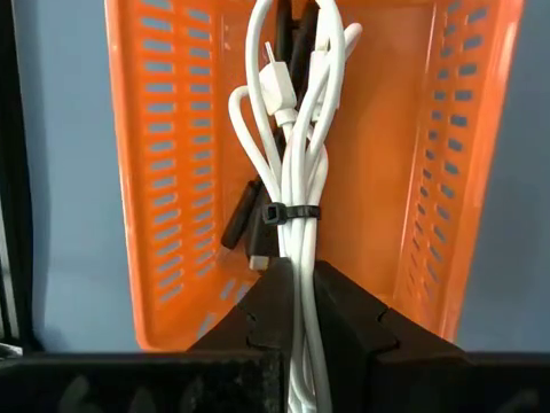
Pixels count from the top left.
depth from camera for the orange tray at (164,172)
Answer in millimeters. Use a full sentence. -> The distance between the lens and the orange tray at (164,172) is 142 millimeters.
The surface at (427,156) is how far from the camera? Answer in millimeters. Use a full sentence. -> The camera sees the surface at (427,156) at a depth of 140 millimeters.
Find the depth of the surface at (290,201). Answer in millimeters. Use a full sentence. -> Measured from the camera, the surface at (290,201) is 107 millimeters away.
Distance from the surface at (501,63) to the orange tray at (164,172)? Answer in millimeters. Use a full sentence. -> The direct distance between the orange tray at (164,172) and the surface at (501,63) works out to 112 millimeters.
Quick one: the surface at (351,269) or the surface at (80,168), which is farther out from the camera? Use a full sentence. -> Of the surface at (80,168) and the surface at (351,269), the one farther from the camera is the surface at (80,168).
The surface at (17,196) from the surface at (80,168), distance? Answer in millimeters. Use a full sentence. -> In the real scene, the surface at (17,196) and the surface at (80,168) are separated by 46 millimeters, point to point.
